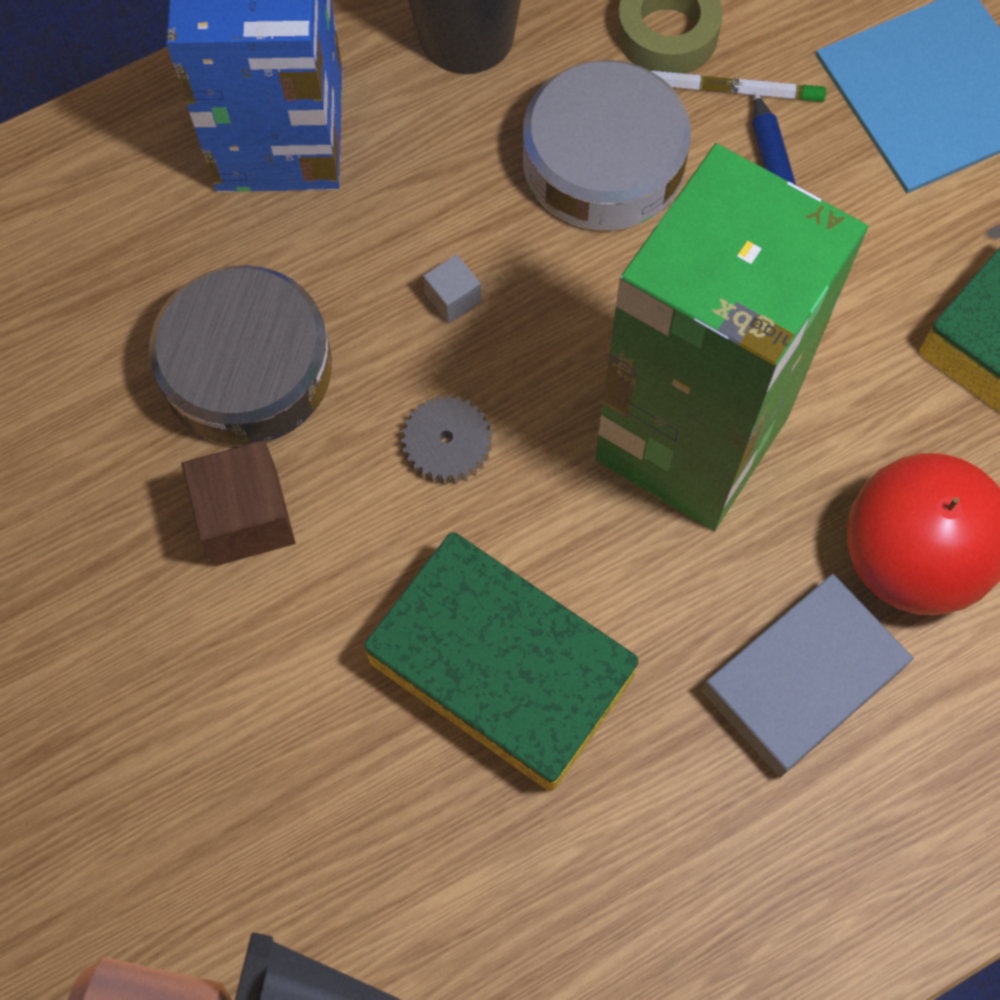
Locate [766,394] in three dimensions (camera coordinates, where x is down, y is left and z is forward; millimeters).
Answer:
(-40, -102, 586)

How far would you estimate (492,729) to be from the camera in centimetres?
67.2

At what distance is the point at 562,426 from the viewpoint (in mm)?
754

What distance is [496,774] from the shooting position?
695 millimetres

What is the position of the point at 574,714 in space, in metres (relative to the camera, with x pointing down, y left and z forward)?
(0.094, -0.033, 0.674)

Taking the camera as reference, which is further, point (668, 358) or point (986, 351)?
point (986, 351)

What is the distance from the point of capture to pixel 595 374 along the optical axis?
2.507 feet

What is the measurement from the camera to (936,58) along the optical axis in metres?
0.82

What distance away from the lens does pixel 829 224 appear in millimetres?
582

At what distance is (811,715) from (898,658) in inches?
1.91

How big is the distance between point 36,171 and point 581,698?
1.326ft

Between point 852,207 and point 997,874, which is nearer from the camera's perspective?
point 997,874

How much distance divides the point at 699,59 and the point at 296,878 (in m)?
0.47

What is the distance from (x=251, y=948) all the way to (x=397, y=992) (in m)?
0.30

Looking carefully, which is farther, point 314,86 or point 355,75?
point 355,75

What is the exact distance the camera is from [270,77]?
71.0 centimetres

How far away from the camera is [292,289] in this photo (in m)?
0.74
